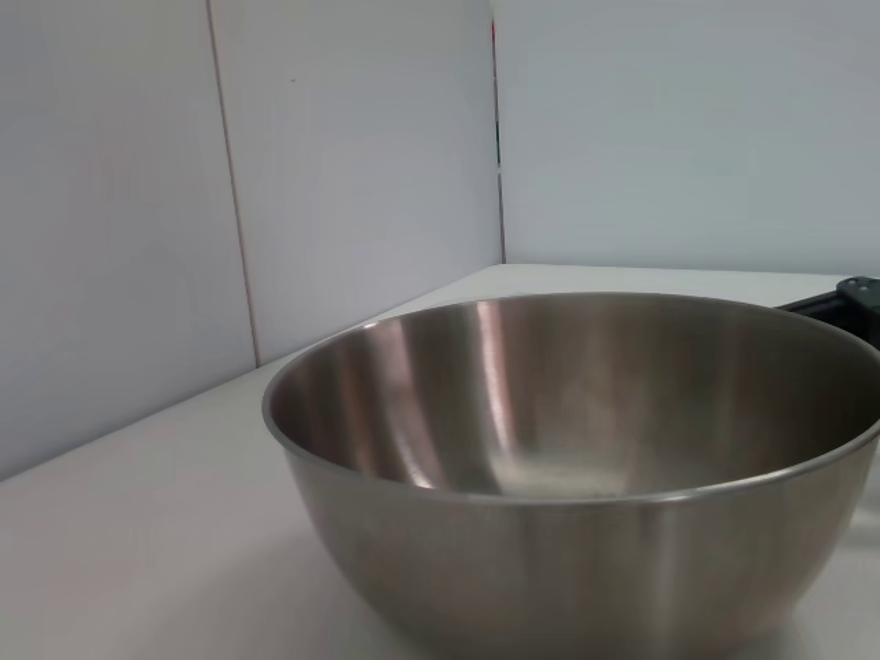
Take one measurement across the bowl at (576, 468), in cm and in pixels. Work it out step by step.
Actual size ≈ 16.9 cm
Edges: (294, 476), (865, 476)
Apparent size = 865 - 294 = 571 px
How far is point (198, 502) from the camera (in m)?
0.428
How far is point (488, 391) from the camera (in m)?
0.413
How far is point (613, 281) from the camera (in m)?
0.815
